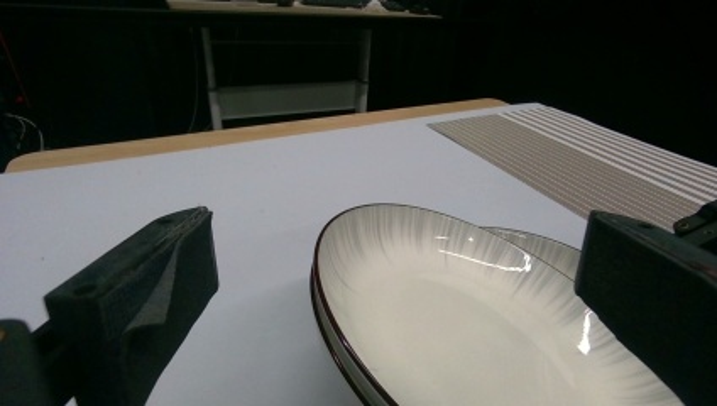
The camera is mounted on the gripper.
The spot at pixel 76,83 lies at roughly 1.410 m from the camera.
The spot at pixel 70,220 has a depth from the camera of 0.302 m.
The nearer to the camera, of the spot at pixel 636,307 and the spot at pixel 127,144, is the spot at pixel 636,307.
The z-distance from the camera to the spot at pixel 479,281 is 0.255 m.
The spot at pixel 16,213 appears at a camera distance of 0.304 m.
The segment joining the spot at pixel 76,83 and the spot at pixel 70,220 has a length of 1.477 m.
The real-world distance between the spot at pixel 127,144 and the spot at pixel 479,281 is approximately 0.445 m.
The spot at pixel 246,271 lies at a distance from the spot at pixel 16,213 of about 0.210 m.
